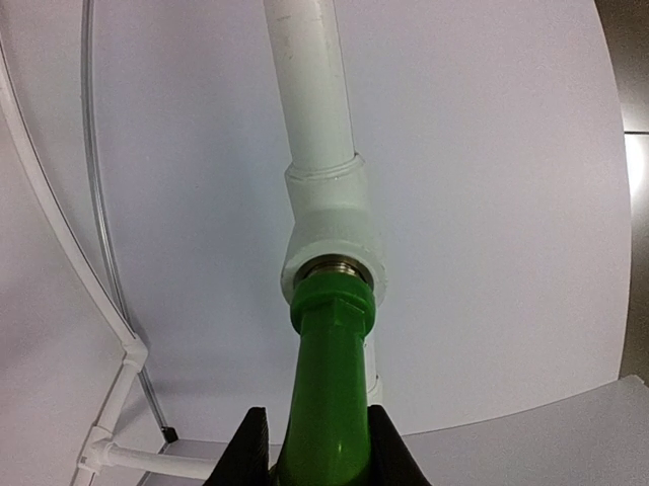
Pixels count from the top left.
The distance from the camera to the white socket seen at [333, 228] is 11.2 centimeters.
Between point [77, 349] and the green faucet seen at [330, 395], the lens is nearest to the green faucet seen at [330, 395].
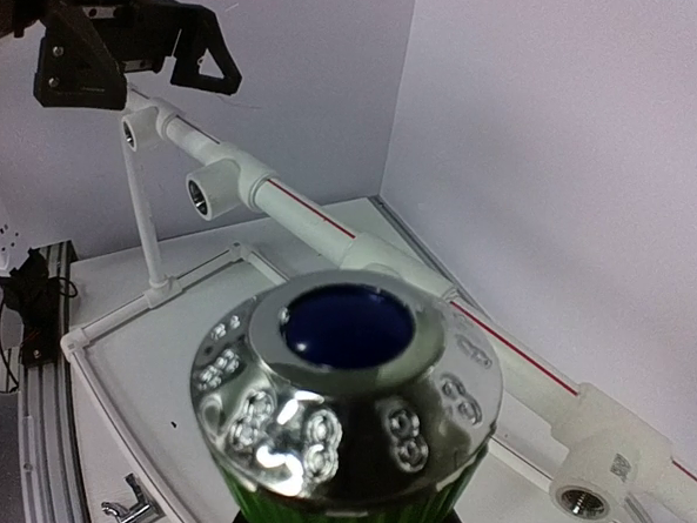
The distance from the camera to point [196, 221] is 83.8 centimeters.
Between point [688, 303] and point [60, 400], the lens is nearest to point [688, 303].
